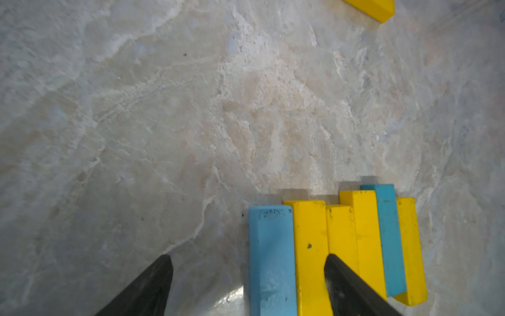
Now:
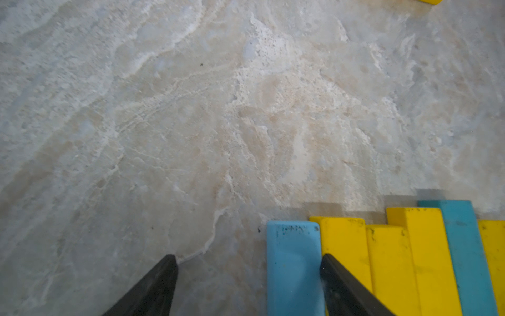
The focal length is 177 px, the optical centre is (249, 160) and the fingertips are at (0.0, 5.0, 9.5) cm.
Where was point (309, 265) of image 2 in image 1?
[284, 240]
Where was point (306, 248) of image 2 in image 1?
[281, 227]
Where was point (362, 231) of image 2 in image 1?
[323, 211]
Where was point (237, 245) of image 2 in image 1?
[224, 228]
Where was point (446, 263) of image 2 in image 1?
[375, 230]
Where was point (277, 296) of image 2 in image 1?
[259, 268]
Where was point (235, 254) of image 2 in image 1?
[222, 237]
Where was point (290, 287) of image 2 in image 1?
[270, 259]
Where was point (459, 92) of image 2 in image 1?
[393, 99]
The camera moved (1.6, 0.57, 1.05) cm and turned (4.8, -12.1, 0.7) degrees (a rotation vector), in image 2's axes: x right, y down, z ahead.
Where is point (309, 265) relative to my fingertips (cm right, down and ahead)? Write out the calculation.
Match in image 1: (284, 240)
Lens distortion: small
With the camera's turn undone = (284, 240) rotated by (-4.8, 12.1, -0.7) degrees = (329, 264)
Shift in x = 329 − 309 = 20 px
Pixels from centre = 329 − 249 = 80 px
Depth = (focal length × move right − pixels from centre × move ahead) / shift = (177 × 1.6 − 80 × 1.05) / 20 = (283.2 − 84) / 20 = 199.2 / 20 = 10.0 cm
Right of the camera ≈ 3.4 cm
Down from the camera ≈ 5.5 cm
From the fingertips = (right, down, depth) − fingertips = (3.4, 5.5, 10.0) − (0.0, 5.0, 9.5) = (3.4, 0.5, 0.5) cm
If I closed now, would that point be between the fingertips? maybe
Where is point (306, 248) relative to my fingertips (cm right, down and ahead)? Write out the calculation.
Match in image 1: (281, 227)
Lens distortion: small
With the camera's turn undone = (281, 227) rotated by (-4.8, 12.1, -0.7) degrees = (325, 249)
Shift in x = 325 − 306 = 19 px
Pixels from centre = 325 − 249 = 76 px
Depth = (focal length × move right − pixels from centre × move ahead) / shift = (177 × 1.6 − 76 × 1.05) / 19 = (283.2 − 79.8) / 19 = 203.4 / 19 = 10.7 cm
Right of the camera ≈ 3.4 cm
Down from the camera ≈ 5.0 cm
From the fingertips = (right, down, depth) − fingertips = (3.4, 5.0, 10.7) − (0.0, 5.0, 9.5) = (3.4, 0.0, 1.2) cm
If I closed now, would that point be between the fingertips? maybe
